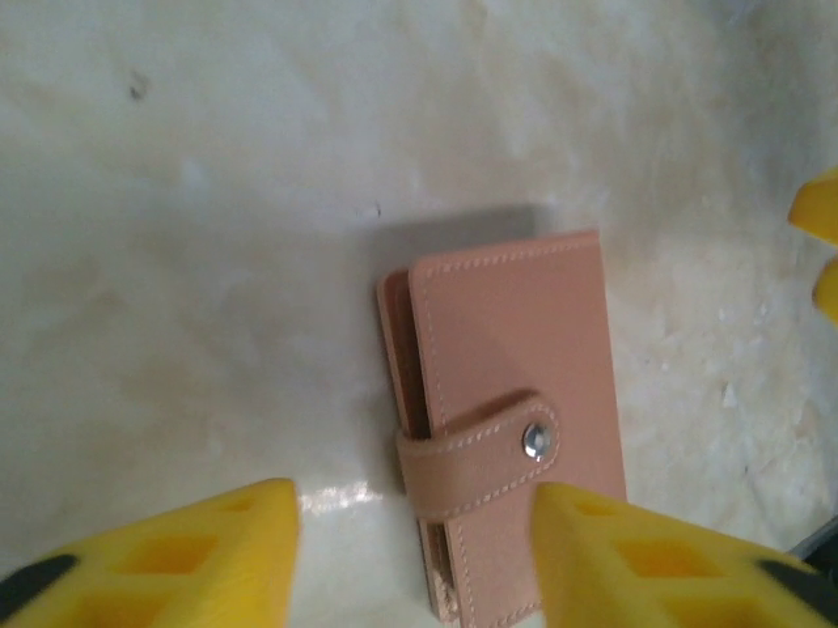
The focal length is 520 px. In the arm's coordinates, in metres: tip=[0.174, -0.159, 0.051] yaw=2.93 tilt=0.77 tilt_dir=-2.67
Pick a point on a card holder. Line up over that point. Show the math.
Card holder: at (499, 346)
Spot straight below the gripper: (316, 457)
Error right in the picture ≈ 0.042 m
Error up in the picture ≈ 0.027 m
Picture right, in the arm's axes = (cos(yaw), sin(yaw)) = (cos(2.93), sin(2.93)) = (-0.978, 0.210)
Picture up, in the arm's axes = (-sin(yaw), cos(yaw)) = (-0.210, -0.978)
Move = error right × picture right + error up × picture up = 0.042 × (-0.978, 0.210) + 0.027 × (-0.210, -0.978) = (-0.047, -0.018) m
Target = tip + move = (0.174, -0.159) + (-0.047, -0.018) = (0.127, -0.177) m
Length of the move = √((-0.047)² + (-0.018)²) = 0.050 m
Lined up before the move (within 0.02 m)? 0.050 ≥ 0.02, so no
